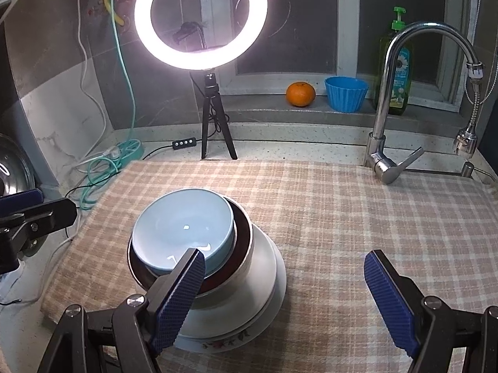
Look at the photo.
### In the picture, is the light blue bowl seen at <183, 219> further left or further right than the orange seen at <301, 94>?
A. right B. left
B

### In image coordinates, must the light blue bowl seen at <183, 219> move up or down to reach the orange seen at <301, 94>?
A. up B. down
A

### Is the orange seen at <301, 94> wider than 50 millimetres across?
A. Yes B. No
A

